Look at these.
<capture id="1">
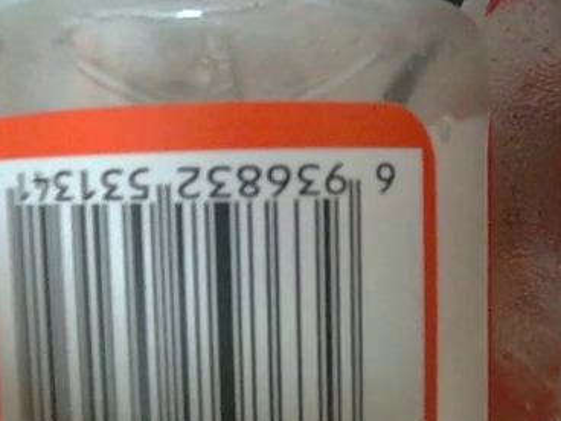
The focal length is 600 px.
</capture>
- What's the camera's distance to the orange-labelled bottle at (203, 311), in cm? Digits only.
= 4.6
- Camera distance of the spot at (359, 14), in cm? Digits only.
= 10.3
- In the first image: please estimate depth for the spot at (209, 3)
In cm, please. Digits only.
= 10.5
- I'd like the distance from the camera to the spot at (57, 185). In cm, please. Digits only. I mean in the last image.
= 4.7
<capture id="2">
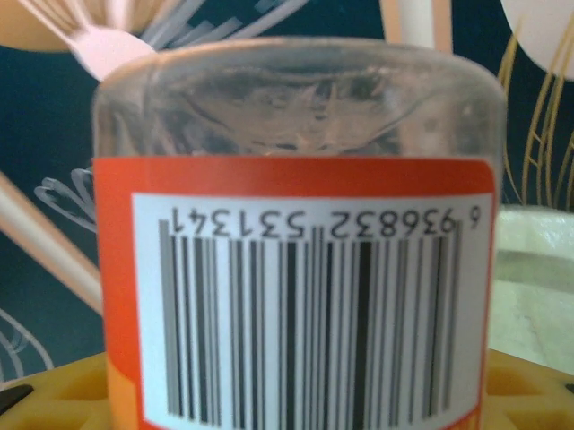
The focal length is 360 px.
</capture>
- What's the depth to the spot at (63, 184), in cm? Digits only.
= 28.7
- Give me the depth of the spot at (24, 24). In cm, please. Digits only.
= 21.5
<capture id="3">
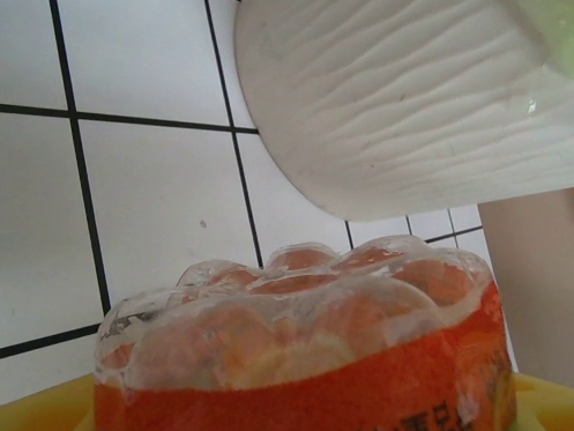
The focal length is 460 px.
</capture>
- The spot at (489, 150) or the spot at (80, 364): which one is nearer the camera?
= spot at (80, 364)
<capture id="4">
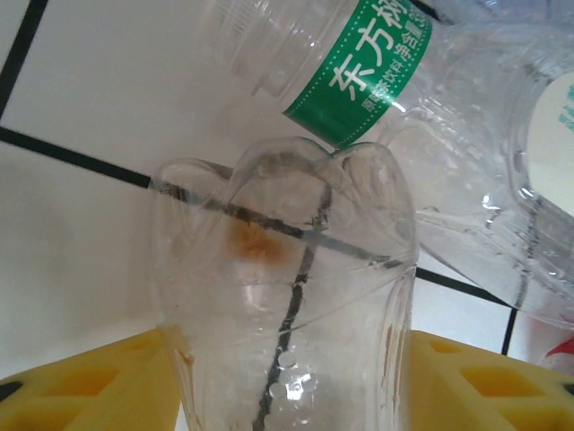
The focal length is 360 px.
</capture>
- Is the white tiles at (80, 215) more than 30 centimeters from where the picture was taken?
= Nope.
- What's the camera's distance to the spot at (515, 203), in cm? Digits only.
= 15.3
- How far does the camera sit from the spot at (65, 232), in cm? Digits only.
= 10.0
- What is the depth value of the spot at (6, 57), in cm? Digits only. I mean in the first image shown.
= 10.6
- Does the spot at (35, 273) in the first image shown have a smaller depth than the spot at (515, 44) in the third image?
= Yep.
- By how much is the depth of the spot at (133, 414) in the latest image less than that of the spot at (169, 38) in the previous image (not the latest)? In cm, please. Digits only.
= 20.8
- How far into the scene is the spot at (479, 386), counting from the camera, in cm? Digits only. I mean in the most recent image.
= 7.1
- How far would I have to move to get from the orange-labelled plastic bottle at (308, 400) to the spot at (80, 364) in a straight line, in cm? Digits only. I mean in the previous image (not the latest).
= 17.4
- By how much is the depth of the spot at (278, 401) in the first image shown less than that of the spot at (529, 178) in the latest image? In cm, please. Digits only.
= 10.9
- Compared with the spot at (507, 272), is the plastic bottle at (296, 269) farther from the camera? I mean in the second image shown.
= Nope.
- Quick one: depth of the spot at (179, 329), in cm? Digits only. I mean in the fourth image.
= 8.9
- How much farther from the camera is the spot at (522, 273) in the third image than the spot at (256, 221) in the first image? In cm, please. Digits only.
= 55.7
